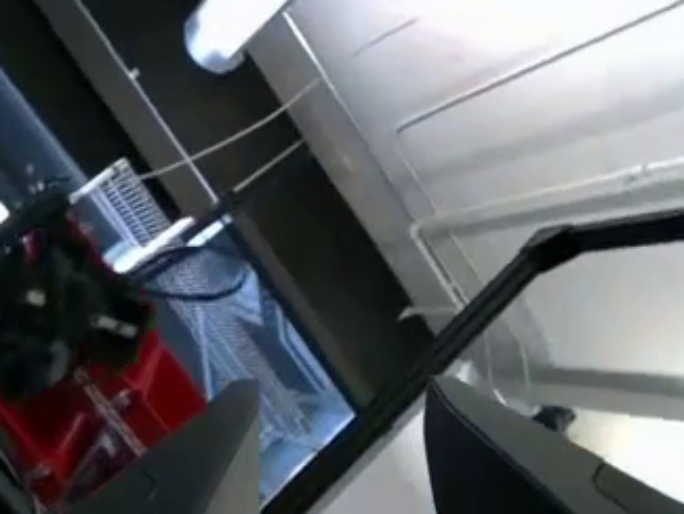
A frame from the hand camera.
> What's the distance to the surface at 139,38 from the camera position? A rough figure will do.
3.4m
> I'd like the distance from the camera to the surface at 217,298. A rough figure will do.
3.2m
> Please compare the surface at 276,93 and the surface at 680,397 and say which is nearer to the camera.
The surface at 680,397
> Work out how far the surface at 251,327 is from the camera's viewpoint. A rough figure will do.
3.4m
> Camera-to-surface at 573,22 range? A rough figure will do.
2.3m
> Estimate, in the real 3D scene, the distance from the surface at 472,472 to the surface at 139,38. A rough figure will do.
3.6m
